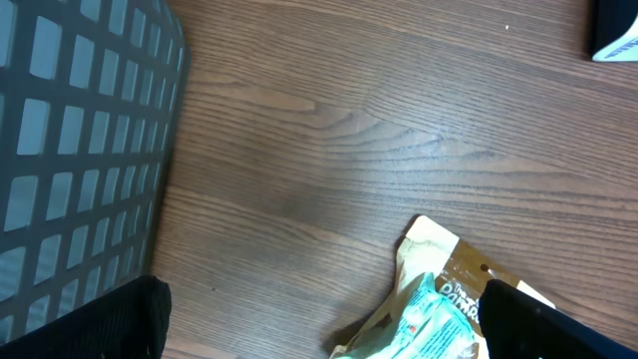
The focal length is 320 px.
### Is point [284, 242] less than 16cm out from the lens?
no

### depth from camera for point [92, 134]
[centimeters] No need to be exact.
19

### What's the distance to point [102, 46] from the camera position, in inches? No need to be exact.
7

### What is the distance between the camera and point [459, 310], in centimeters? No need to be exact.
29

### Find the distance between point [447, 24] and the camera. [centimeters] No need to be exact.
31

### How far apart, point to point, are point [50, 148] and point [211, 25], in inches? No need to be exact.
8

